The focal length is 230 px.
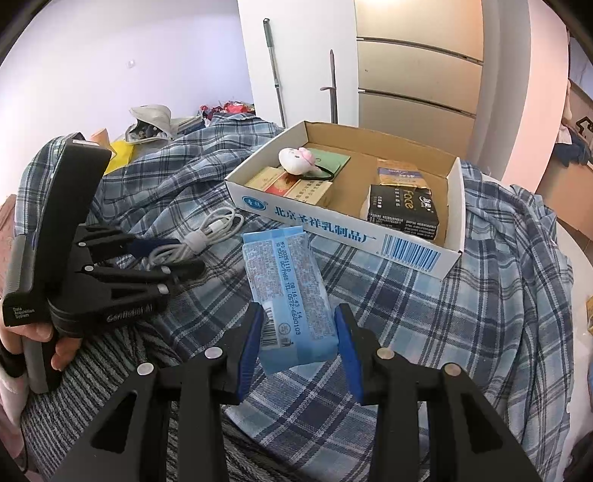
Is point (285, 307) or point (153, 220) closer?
point (285, 307)

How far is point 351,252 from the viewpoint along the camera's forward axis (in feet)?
0.686

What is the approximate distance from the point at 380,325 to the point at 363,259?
0.211 feet

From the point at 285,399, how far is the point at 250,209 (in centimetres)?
19.1

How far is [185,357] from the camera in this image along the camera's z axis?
14.3cm

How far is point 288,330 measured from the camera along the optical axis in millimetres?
106

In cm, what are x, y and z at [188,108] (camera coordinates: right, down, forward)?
(-135.1, -167.6, 234.4)

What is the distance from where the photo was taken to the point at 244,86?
2840 millimetres

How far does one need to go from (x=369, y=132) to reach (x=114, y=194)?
15.53 inches

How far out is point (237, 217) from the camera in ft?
0.820

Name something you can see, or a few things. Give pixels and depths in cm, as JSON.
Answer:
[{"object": "light blue tissue pack", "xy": [293, 299], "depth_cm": 11.4}, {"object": "black tissue pack", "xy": [403, 208], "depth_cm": 18.1}, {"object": "striped grey cloth", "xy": [126, 356], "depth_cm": 11.8}]

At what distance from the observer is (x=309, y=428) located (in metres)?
0.112

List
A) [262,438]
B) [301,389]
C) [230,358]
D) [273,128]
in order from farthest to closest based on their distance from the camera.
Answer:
1. [273,128]
2. [301,389]
3. [262,438]
4. [230,358]

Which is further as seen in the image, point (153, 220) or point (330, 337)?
point (153, 220)

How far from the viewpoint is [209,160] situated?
1.061 feet

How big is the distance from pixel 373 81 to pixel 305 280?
99.5 cm

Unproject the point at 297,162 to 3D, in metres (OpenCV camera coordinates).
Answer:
(0.001, -0.083, 0.237)

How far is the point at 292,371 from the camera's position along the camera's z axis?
0.463 feet
